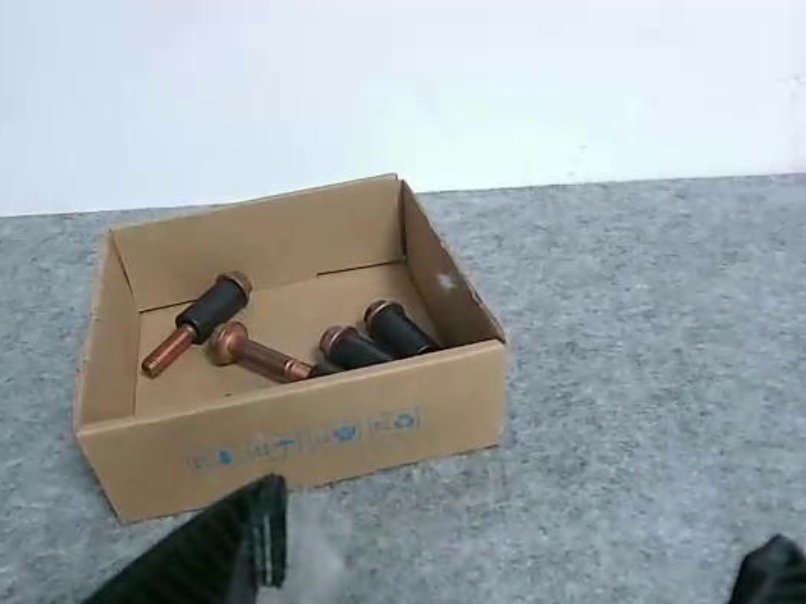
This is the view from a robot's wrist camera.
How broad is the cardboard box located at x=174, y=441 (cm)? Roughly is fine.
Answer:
15 centimetres
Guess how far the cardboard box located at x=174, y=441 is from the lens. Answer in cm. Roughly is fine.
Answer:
24 centimetres
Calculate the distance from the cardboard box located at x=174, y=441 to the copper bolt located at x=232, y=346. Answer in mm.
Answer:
89 millimetres
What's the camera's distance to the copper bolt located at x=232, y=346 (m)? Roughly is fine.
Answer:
0.32 metres
